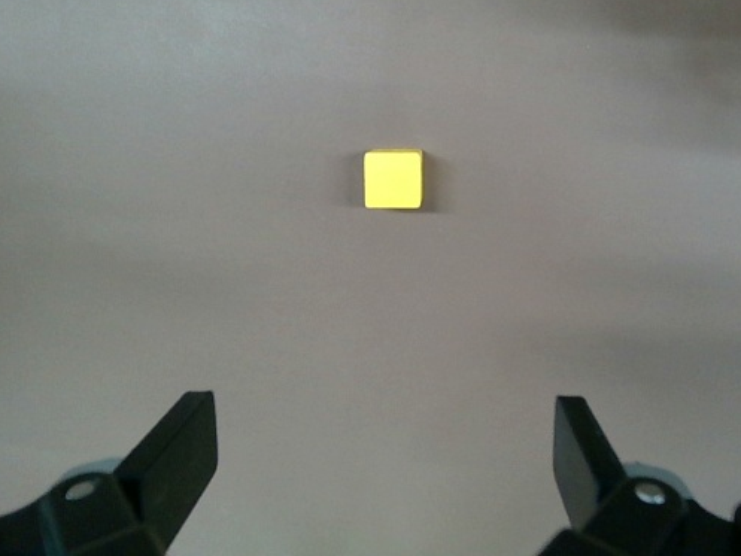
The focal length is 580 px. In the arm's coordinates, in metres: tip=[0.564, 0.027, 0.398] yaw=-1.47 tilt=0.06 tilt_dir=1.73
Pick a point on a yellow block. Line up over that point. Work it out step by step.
Yellow block: at (392, 169)
Where the gripper would land: (440, 212)
Gap right in the picture: about -0.040 m
Gap up in the picture: about 0.045 m
Picture right, in the arm's axes = (cos(yaw), sin(yaw)) = (cos(-1.47), sin(-1.47)) = (0.101, -0.995)
Picture up, in the arm's axes = (-sin(yaw), cos(yaw)) = (0.995, 0.101)
Move = gap right * picture right + gap up * picture up = -0.040 * (0.101, -0.995) + 0.045 * (0.995, 0.101) = (0.041, 0.044) m
New position = tip + move = (0.564, 0.027) + (0.041, 0.044) = (0.605, 0.071) m
Length of the move = sqrt(0.041^2 + 0.044^2) = 0.060 m
Lined up already (within 0.02 m)? 0.060 >= 0.02, so no
